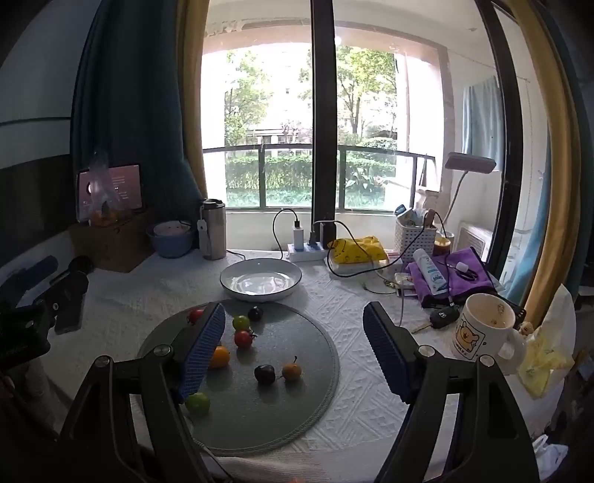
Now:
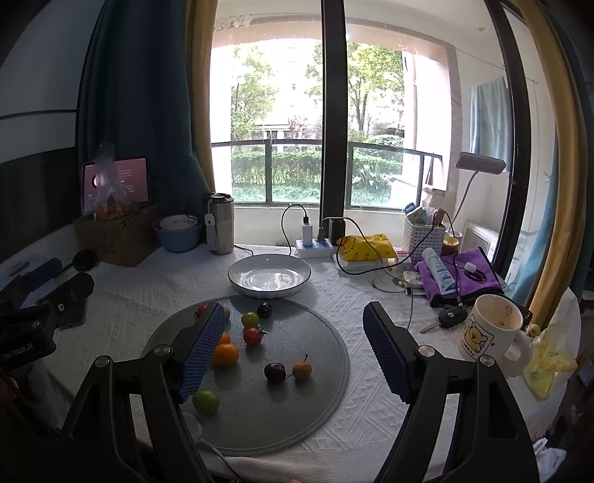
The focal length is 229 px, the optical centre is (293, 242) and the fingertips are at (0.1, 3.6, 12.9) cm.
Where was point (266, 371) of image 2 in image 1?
[256, 373]
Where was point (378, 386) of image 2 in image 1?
[368, 387]
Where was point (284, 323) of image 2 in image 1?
[274, 326]
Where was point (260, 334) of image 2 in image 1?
[250, 337]
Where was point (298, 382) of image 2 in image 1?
[288, 383]
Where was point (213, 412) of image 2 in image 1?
[205, 414]
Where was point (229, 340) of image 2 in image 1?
[220, 342]
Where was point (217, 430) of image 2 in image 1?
[208, 431]
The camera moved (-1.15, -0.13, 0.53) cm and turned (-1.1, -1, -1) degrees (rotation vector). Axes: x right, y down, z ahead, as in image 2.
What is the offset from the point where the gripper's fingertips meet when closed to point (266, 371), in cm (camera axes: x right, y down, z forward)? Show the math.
Match in image 1: (256, 373)
Lens distortion: too large to triangulate
Depth by eye ≈ 25.4 cm
Right of the camera ≈ -3.4 cm
Down from the camera ≈ 16.2 cm
From the fingertips = (right, down, depth) − fingertips = (-3.4, 16.2, 25.4) − (0.1, 3.6, 12.9) = (-3.5, 12.6, 12.5) cm
Would closing now pinch that exact spot? no
